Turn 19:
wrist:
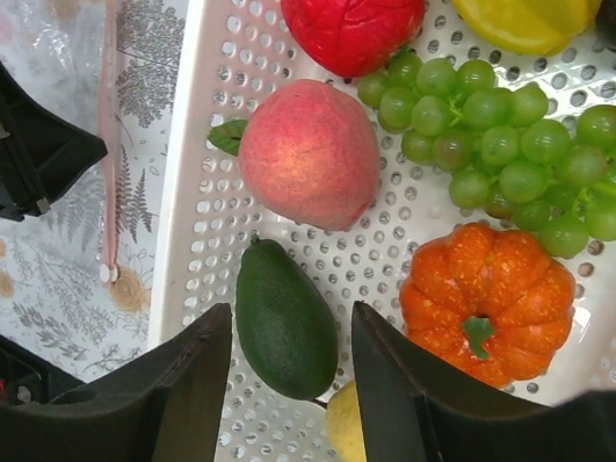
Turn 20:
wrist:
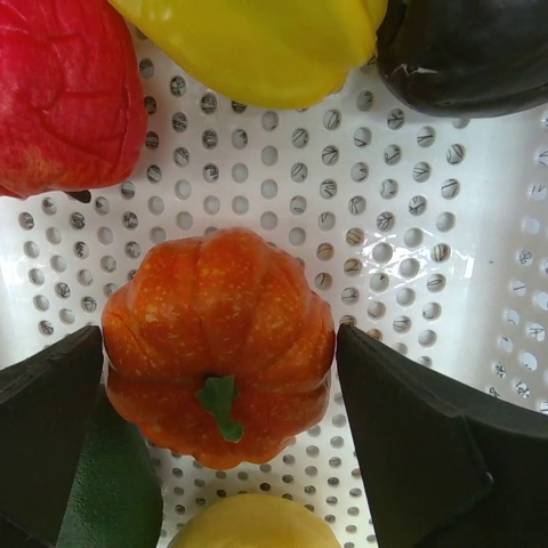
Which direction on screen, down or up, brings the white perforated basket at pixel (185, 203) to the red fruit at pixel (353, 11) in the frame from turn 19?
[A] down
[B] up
B
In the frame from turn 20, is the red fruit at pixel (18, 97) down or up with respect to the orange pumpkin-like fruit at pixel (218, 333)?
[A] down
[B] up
B
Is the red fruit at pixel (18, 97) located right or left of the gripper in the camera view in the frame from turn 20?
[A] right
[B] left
B
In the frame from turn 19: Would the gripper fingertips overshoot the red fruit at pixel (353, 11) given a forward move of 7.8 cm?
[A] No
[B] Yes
A
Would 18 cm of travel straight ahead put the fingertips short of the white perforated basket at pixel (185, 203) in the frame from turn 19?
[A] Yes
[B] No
B
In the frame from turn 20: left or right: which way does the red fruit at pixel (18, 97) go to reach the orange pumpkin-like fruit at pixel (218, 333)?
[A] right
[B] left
A
